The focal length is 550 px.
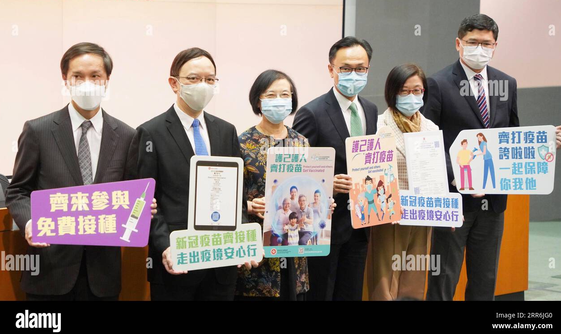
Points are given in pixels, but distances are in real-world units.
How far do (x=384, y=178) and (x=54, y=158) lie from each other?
5.68ft

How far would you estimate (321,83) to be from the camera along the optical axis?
6627 millimetres

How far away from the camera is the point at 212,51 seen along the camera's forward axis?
6242mm

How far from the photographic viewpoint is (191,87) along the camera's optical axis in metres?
2.67

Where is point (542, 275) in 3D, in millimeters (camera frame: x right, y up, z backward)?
(2777, -1145, -5777)

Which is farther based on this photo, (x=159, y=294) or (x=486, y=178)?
(x=486, y=178)

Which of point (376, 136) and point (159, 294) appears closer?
point (159, 294)

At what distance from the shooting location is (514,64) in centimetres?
806

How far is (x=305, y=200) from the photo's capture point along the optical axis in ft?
9.31

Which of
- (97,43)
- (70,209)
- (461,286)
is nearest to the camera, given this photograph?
(70,209)

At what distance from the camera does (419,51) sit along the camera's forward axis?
639cm

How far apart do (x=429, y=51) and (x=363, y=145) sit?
3.74 metres

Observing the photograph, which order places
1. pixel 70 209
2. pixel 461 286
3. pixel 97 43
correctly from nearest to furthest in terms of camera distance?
pixel 70 209
pixel 461 286
pixel 97 43

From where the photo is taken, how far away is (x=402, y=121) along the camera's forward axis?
10.7 ft

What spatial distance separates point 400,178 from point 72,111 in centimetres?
187

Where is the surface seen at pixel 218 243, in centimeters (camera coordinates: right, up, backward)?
(-29, -36, -259)

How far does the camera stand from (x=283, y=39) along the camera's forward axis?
6.38 m

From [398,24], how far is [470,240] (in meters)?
3.65

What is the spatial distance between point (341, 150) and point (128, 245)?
1.30 metres

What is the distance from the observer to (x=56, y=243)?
240 cm

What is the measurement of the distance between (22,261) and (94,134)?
0.71 meters

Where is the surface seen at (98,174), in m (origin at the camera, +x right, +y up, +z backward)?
(-0.84, -0.03, -2.53)
